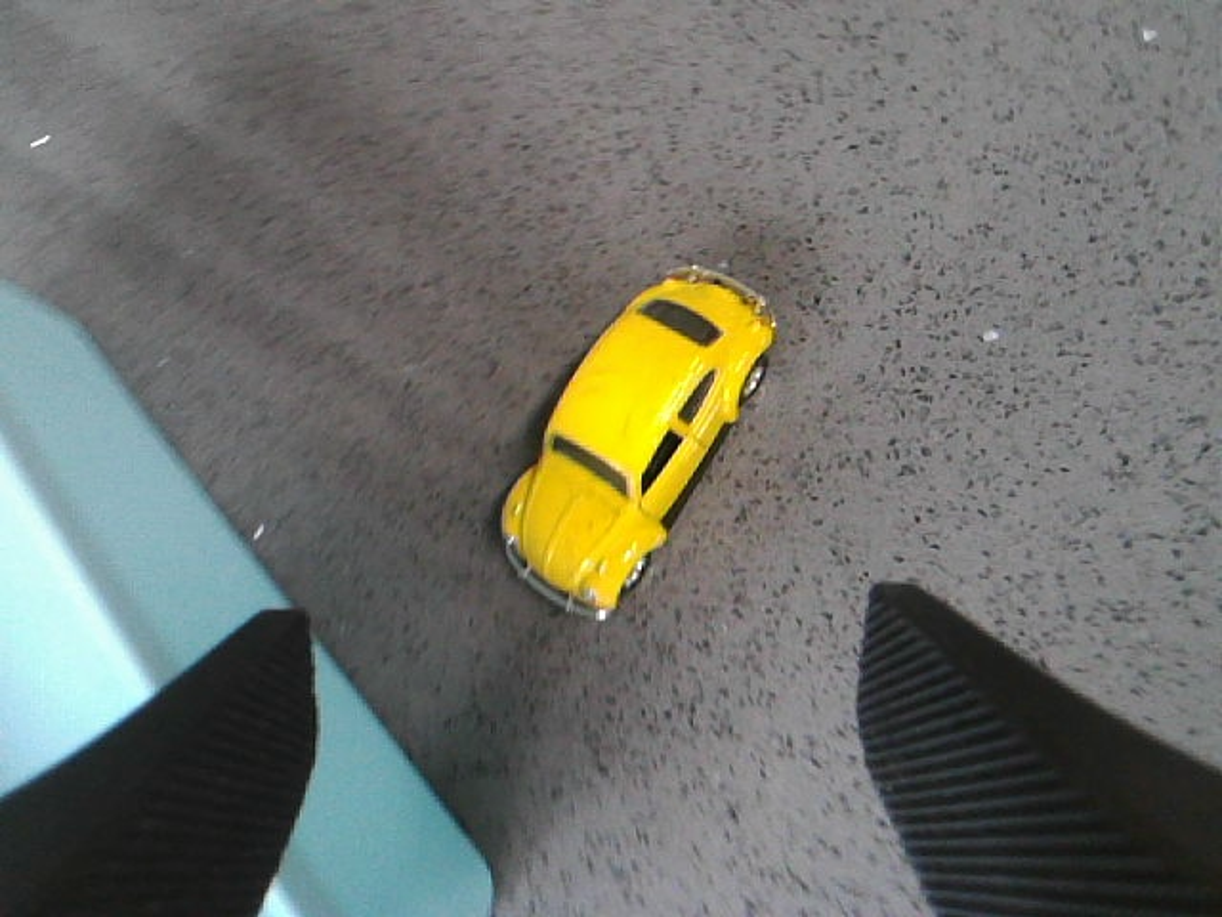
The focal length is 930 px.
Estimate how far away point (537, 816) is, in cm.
28.4
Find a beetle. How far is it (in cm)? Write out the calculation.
Position in the image: (640, 436)
Edge pixels: (562, 392), (698, 475)
Apparent span = √((698 - 562)² + (475 - 392)²) = 159 px
Real span ≈ 4.8 cm
Depth = focal length × real span / apparent span = 930 × 4.8 / 159 = 28.1 cm
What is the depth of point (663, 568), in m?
0.293
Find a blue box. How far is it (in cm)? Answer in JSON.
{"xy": [115, 612], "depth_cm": 23.3}
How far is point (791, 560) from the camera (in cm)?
28.0
